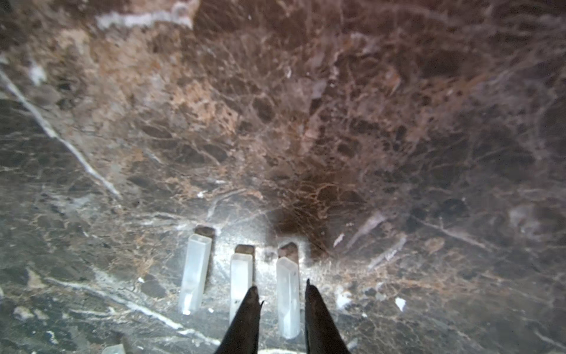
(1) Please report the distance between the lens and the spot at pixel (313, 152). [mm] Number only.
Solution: 90
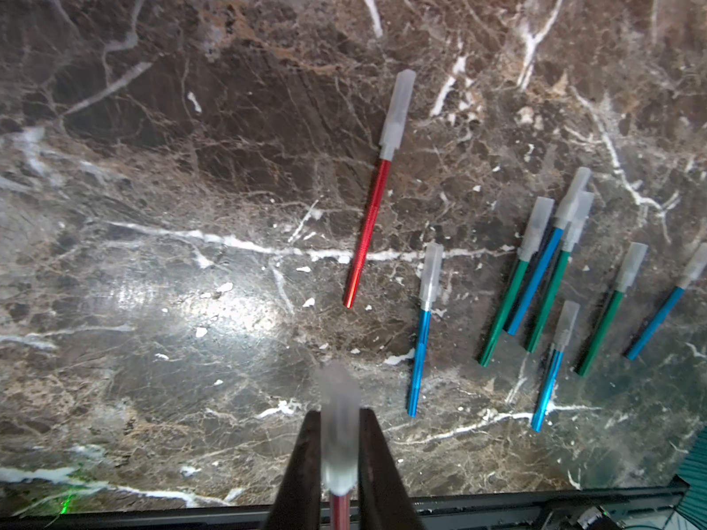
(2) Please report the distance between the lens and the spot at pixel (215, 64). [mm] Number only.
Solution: 144
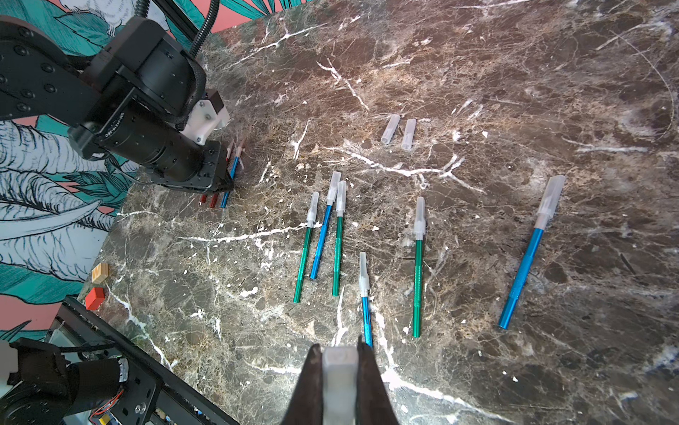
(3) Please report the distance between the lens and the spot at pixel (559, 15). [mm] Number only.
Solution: 288
